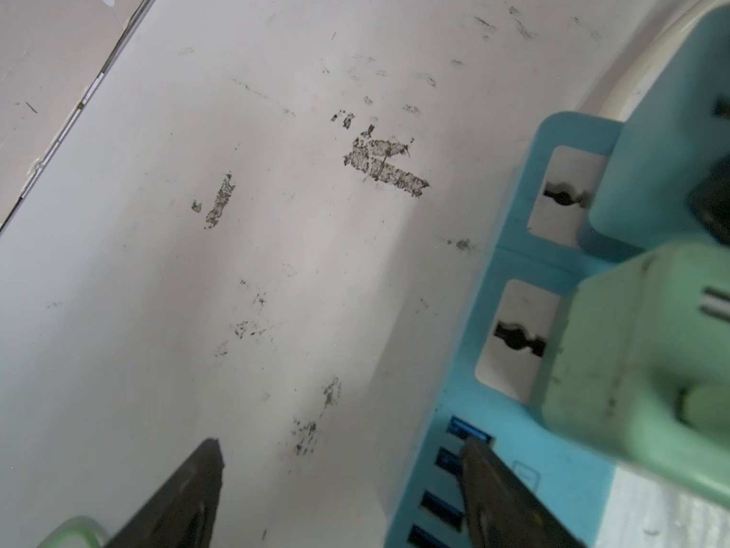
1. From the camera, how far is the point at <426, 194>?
It's 15.7 centimetres away.
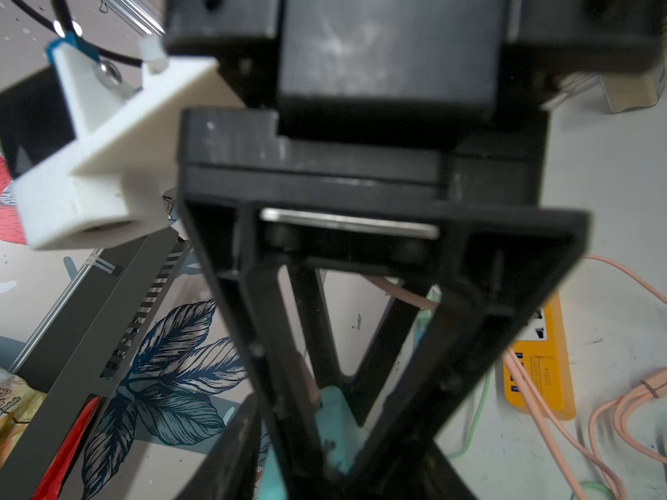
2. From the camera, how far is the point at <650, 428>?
It's 24.3 centimetres away.
